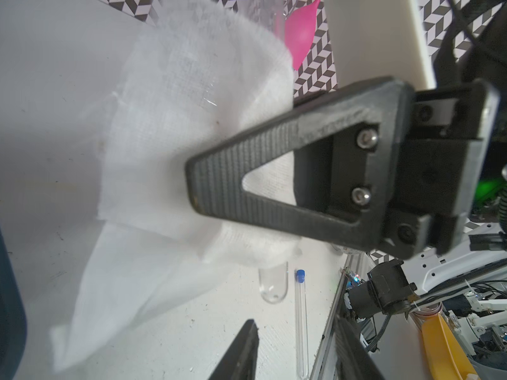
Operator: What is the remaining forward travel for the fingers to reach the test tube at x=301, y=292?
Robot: 21.9 cm ahead.
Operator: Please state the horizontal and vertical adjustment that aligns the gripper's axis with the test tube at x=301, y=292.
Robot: Go 3.0 cm right and 22.9 cm down.
